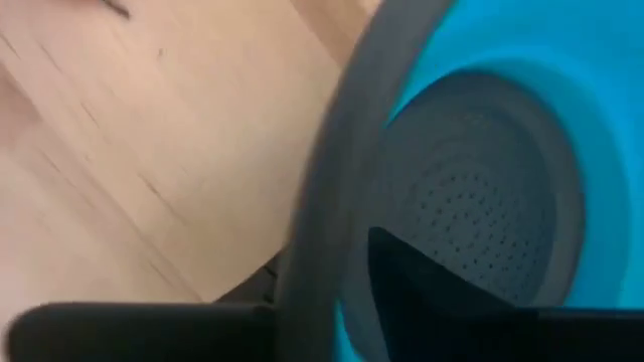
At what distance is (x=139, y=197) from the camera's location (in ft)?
0.434

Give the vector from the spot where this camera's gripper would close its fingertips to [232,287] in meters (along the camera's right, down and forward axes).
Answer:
(-0.047, 0.026, 0.029)

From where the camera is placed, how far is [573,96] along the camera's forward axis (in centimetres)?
14.3

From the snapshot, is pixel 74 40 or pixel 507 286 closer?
pixel 74 40

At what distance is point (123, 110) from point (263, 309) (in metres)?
0.124

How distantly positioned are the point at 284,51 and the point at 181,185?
7.3 cm

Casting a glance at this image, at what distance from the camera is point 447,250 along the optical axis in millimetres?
147

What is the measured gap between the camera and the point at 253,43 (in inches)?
5.57

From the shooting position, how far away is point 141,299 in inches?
5.18

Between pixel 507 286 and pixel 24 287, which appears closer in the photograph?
pixel 24 287

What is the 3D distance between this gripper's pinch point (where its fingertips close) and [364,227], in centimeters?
2.5

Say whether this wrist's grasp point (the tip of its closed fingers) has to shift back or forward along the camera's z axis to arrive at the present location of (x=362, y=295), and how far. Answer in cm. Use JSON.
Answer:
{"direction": "forward", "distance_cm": 2.1}

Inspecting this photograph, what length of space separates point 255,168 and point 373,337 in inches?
3.40

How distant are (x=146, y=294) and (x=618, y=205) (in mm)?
216

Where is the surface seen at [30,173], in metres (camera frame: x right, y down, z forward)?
(-0.112, -0.004, 0.125)

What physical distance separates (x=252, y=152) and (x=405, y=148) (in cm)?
6.5

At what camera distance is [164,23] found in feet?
0.442

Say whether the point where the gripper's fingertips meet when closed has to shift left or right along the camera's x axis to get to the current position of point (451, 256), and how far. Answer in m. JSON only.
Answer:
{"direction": "right", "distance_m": 0.050}

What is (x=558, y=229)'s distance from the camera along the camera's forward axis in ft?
0.527

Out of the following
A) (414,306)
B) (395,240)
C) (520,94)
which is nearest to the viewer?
(414,306)

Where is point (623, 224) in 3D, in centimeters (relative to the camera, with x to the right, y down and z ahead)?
(14.5, 2.0, 15.3)

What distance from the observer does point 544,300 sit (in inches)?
6.36

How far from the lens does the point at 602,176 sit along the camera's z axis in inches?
6.05

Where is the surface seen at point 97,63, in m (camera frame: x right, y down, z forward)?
(-0.089, -0.048, 0.130)

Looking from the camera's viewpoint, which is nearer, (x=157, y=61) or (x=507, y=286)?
(x=157, y=61)

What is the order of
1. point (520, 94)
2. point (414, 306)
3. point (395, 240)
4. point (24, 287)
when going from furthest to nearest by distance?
point (520, 94) > point (24, 287) > point (395, 240) > point (414, 306)

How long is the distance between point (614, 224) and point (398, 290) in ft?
0.482
